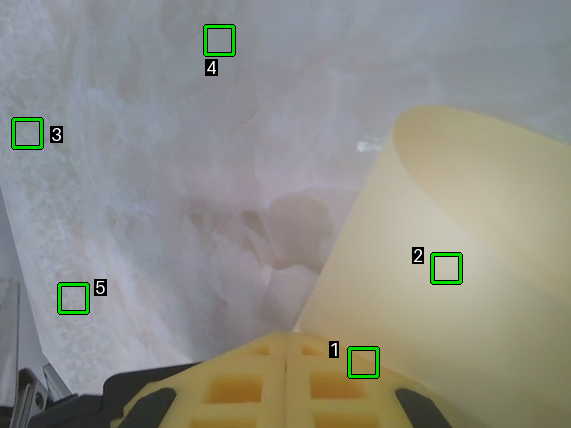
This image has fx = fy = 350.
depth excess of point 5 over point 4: 20.5 centimetres
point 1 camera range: 7.3 centimetres
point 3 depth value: 30.1 centimetres
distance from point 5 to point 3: 15.2 centimetres
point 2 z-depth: 6.2 centimetres
